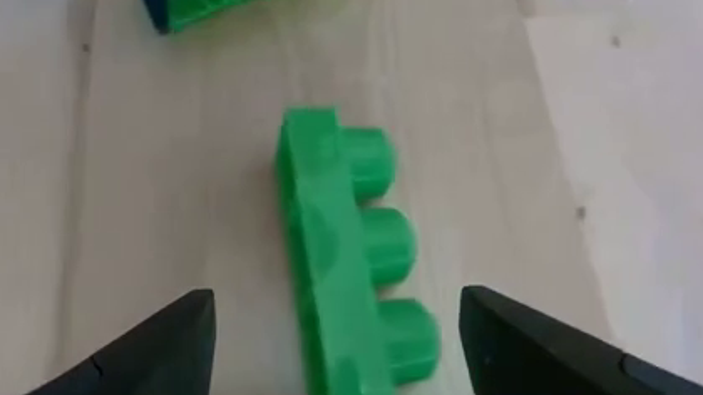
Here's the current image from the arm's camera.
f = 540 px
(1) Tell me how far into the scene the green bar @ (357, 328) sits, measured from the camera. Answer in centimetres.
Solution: ~15.0 cm
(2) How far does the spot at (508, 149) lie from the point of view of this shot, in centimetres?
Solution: ~22.2 cm
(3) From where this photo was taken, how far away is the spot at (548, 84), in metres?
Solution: ~0.236 m
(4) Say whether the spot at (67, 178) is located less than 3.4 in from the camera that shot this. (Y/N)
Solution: N
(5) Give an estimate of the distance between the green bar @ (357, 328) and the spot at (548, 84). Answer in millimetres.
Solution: ~143 mm
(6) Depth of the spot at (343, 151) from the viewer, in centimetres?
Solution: ~17.7 cm
